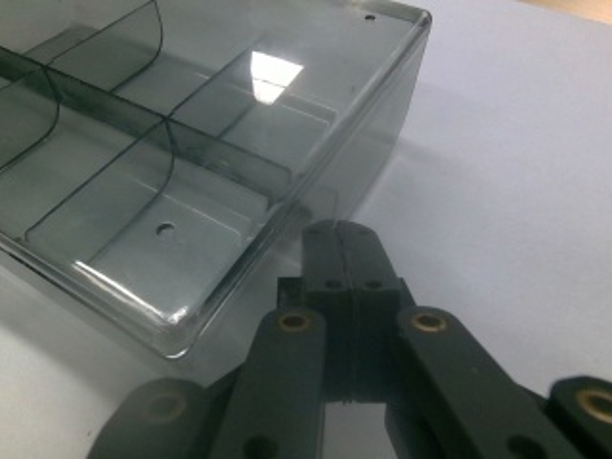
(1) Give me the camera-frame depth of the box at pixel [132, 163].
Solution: 15.3 cm
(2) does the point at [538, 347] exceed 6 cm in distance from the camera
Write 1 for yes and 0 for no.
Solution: 1
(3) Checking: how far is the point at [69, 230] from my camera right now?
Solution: 12.7 cm
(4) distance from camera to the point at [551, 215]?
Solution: 14.1 cm
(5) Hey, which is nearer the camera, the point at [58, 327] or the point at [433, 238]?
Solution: the point at [58, 327]
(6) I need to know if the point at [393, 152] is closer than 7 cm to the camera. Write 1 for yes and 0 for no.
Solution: 0
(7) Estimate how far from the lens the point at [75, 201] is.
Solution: 13.7 cm
